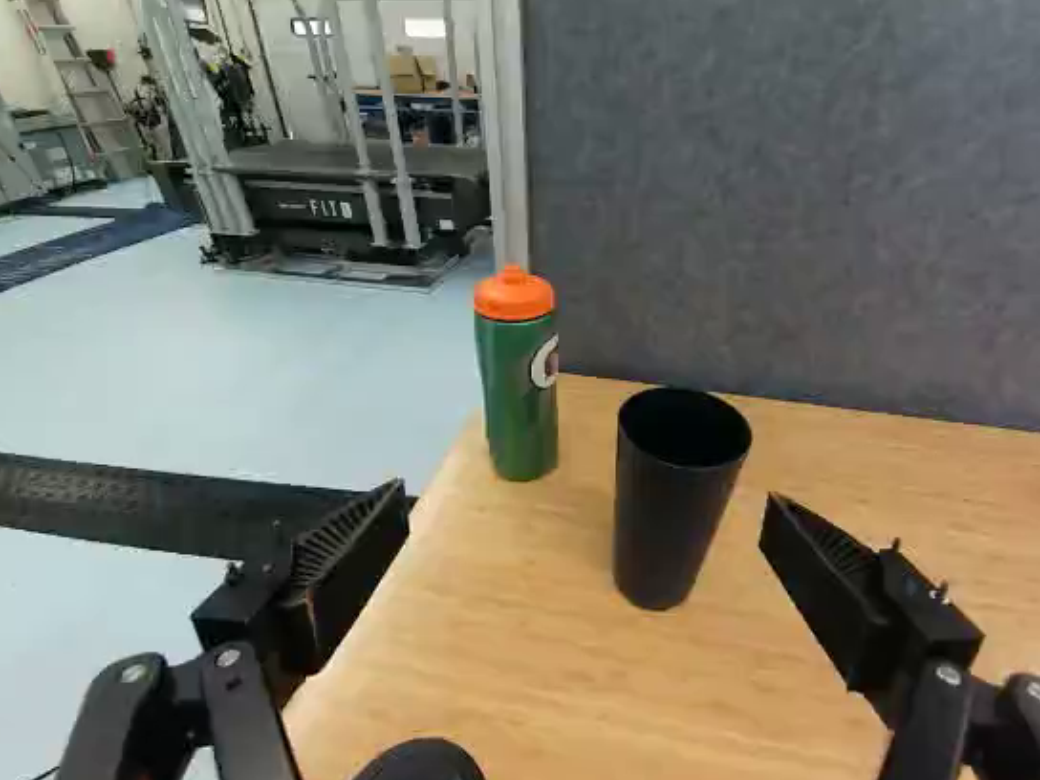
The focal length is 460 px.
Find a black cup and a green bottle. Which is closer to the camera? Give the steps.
Black cup: at (671, 513), depth ≈ 29.7 cm
Green bottle: at (520, 387), depth ≈ 41.5 cm
Comparison: 29.7 < 41.5
Closer: black cup
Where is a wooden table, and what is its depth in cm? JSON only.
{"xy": [870, 513], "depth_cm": 46.3}
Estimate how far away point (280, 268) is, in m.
2.900
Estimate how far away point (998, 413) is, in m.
0.599
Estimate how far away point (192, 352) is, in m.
2.067
